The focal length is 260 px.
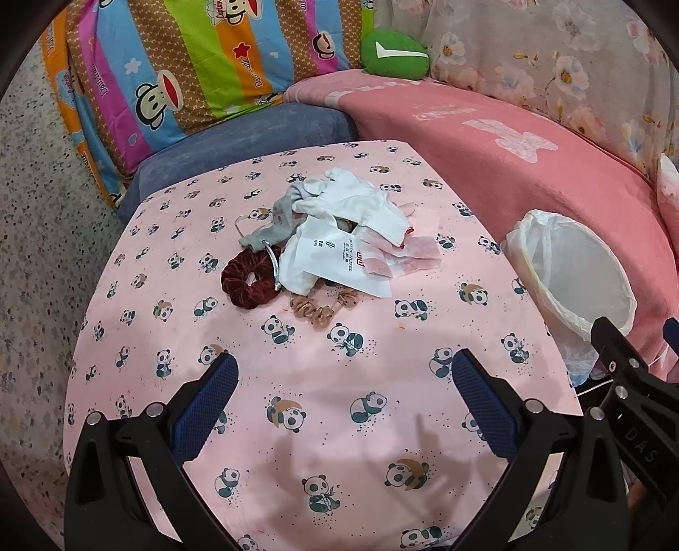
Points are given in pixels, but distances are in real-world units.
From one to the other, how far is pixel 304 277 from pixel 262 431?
0.150 metres

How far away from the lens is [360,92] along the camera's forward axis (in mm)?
717

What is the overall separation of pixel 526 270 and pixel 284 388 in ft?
0.990

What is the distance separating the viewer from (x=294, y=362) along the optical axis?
0.756 ft

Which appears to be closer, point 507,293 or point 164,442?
point 164,442

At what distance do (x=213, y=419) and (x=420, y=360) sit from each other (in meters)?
0.188

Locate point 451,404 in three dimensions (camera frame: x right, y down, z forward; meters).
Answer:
(0.092, 0.109, 0.193)

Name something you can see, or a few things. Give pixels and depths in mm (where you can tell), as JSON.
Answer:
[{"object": "dark red scrunchie", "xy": [248, 282]}, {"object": "beige scrunchie", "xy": [318, 310], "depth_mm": 256}, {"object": "white printed paper bag", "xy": [335, 263], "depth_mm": 244}, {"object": "pink panda cloth", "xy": [323, 394], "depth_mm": 209}, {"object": "green pillow", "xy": [395, 53]}, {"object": "striped cartoon cushion", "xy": [191, 64]}]

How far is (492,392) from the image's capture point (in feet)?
0.248

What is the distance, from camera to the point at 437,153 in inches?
21.18

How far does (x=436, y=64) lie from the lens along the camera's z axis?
89.4 cm

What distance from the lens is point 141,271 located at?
1.064 feet

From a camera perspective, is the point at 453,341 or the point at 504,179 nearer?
the point at 453,341

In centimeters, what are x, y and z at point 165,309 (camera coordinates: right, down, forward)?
(-23.1, 4.0, 27.6)

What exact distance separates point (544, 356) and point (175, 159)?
0.936m

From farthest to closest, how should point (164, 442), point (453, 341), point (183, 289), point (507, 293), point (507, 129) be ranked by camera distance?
point (507, 129) → point (183, 289) → point (507, 293) → point (453, 341) → point (164, 442)

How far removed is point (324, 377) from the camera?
22.0 cm

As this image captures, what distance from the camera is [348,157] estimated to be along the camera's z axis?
47.7cm
